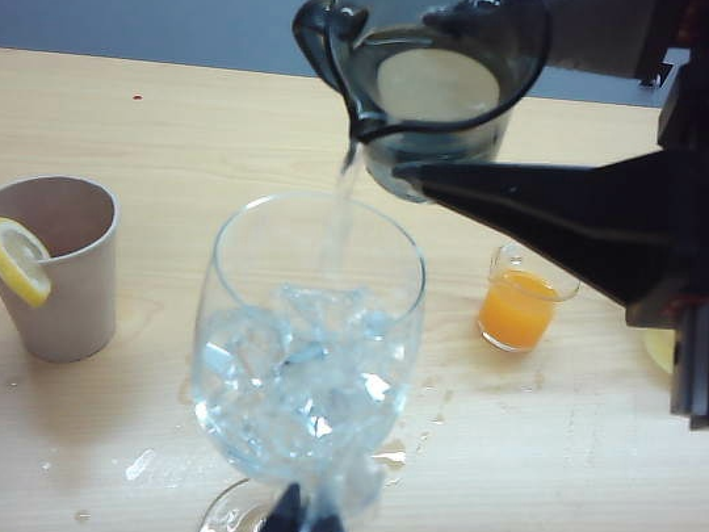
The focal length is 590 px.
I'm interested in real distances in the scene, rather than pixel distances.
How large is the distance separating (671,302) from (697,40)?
0.089 metres

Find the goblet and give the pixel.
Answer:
(309, 348)

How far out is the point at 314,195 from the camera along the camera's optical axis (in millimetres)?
529

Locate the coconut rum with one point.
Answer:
(339,223)

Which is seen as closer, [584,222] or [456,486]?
[584,222]

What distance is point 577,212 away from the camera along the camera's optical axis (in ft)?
0.494

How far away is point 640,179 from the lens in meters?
0.139

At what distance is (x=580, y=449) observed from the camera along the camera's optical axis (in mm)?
384

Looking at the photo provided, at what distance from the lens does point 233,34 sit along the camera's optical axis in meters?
0.758

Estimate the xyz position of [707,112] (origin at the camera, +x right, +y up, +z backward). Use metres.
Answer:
(0.094, 0.041, -0.159)

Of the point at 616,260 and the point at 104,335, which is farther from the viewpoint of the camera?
the point at 104,335

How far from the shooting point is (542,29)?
159mm

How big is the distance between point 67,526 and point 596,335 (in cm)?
38.1

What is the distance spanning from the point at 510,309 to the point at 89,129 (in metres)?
0.413

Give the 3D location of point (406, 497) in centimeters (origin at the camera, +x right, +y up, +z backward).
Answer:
(3.0, -13.2, -34.1)

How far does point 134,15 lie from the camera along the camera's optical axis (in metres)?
0.736

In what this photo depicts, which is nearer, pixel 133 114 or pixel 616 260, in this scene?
pixel 616 260

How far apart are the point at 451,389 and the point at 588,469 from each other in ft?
0.321

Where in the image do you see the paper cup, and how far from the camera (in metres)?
(47, 262), 0.302 metres

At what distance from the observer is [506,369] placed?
1.393 feet
